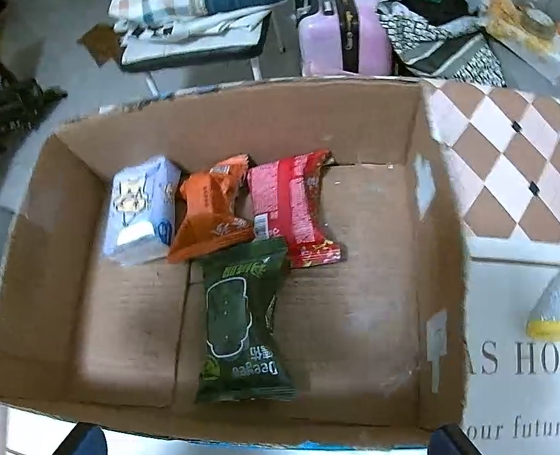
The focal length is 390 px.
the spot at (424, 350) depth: 0.250 metres
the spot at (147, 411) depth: 0.265 metres
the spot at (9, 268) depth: 0.254 metres
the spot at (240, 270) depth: 0.281 metres
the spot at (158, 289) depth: 0.327 metres
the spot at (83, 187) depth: 0.353 metres
